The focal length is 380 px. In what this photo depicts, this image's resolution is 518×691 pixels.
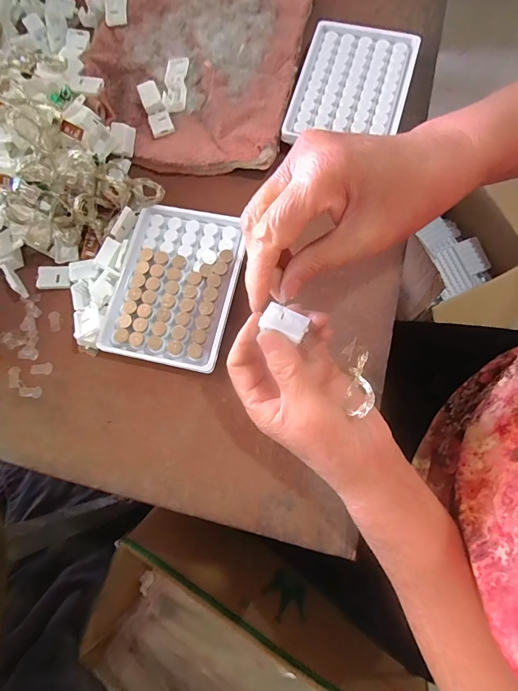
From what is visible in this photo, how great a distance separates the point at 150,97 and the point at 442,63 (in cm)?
140.6

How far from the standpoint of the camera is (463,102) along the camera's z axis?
136.3cm

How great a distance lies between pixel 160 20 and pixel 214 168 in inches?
7.24

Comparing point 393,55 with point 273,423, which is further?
point 393,55

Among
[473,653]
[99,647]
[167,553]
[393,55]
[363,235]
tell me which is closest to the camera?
[363,235]

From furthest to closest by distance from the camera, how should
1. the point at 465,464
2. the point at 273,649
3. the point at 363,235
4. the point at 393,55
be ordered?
1. the point at 273,649
2. the point at 393,55
3. the point at 465,464
4. the point at 363,235

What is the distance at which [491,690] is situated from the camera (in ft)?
0.706

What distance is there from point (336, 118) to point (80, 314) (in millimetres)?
273

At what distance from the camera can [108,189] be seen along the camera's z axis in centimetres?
31.1

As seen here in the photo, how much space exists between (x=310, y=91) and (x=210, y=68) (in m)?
0.097

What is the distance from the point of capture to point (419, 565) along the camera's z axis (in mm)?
229

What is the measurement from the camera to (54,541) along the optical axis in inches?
19.98

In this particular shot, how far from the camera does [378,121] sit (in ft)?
1.084

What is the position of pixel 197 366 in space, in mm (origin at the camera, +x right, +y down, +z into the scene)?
(-47, 16, 289)

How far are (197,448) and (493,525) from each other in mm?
199

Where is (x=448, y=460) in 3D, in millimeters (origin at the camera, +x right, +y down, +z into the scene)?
(172, 105, 348)

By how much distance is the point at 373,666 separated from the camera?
1.520 ft

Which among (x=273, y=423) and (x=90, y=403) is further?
(x=90, y=403)

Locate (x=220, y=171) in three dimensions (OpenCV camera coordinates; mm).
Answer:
(-35, -154, 340)

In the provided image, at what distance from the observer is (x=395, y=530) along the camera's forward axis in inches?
9.01

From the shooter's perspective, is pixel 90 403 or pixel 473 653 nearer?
pixel 473 653

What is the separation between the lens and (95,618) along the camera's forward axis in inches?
22.13

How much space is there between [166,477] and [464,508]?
0.679 ft
